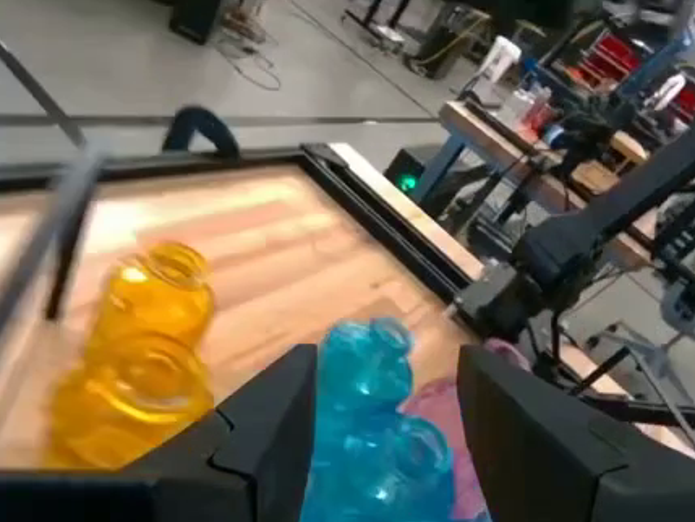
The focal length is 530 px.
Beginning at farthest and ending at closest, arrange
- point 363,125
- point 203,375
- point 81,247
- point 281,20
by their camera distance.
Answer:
1. point 281,20
2. point 363,125
3. point 81,247
4. point 203,375

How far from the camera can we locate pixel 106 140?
81.83 inches

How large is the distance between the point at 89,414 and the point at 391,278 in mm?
495

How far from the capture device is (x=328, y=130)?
334.7 centimetres

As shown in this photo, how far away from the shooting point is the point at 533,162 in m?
1.623

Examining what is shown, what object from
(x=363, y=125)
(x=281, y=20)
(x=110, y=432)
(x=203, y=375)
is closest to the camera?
(x=110, y=432)

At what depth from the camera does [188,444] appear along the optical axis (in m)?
0.063

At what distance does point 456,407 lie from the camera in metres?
0.363

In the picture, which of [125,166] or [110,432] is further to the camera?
[125,166]

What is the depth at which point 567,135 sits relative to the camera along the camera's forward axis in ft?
5.240

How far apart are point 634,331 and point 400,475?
139.23 inches

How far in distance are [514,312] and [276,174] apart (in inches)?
14.32

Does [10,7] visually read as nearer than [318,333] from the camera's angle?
No

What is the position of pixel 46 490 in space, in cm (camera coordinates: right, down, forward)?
(-2.0, 1.5, 3.3)

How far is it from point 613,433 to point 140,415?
0.607ft

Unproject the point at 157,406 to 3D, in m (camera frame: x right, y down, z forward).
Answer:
(-0.077, 0.059, 0.209)

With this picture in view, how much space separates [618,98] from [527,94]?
29.4 cm

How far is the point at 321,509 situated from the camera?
0.281 metres

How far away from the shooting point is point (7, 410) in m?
0.273

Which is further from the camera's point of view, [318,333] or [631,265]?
[631,265]

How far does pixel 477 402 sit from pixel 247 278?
0.455m

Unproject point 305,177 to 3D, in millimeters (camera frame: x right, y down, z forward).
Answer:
(-61, -119, 759)

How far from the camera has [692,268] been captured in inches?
68.82
